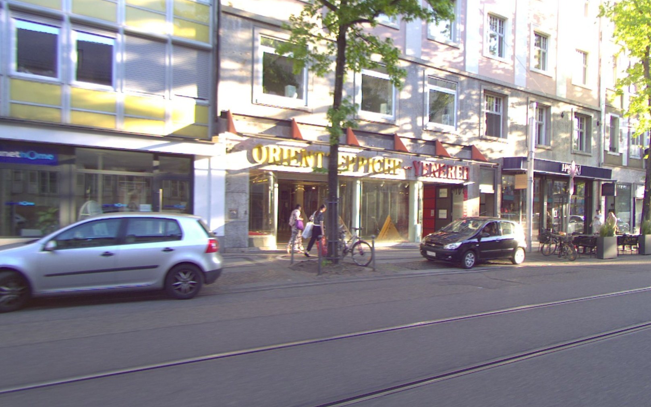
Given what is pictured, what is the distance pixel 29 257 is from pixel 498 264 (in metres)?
11.8

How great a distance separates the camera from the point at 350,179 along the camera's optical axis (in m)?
16.0

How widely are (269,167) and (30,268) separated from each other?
8.87 meters

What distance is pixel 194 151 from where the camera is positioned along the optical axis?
12766mm

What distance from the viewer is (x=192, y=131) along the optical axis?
41.7 ft

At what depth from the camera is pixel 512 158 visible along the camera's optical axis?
19.3 m

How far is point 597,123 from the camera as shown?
2425 cm

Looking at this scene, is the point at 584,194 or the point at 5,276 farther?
the point at 584,194

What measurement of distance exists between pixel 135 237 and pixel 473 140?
16376 mm

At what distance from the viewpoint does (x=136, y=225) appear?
22.7 ft

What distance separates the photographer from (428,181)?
19.4m

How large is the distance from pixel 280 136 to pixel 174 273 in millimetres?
6572

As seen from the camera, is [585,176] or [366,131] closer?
[366,131]

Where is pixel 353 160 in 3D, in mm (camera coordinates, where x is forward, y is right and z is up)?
(15603, 1101, 1634)

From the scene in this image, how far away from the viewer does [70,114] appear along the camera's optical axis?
11137 mm

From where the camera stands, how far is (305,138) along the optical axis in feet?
43.6

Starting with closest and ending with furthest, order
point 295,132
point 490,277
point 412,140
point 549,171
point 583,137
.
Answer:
point 490,277 → point 295,132 → point 412,140 → point 549,171 → point 583,137

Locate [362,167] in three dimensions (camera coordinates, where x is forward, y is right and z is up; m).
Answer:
(15.88, 1.49, 1.40)

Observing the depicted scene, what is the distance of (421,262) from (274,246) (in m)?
5.14

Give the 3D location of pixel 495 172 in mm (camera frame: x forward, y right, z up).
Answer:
(19797, 8517, 1480)

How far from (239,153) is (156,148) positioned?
101 inches

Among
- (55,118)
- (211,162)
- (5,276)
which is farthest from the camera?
(211,162)

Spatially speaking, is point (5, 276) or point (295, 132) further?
point (295, 132)
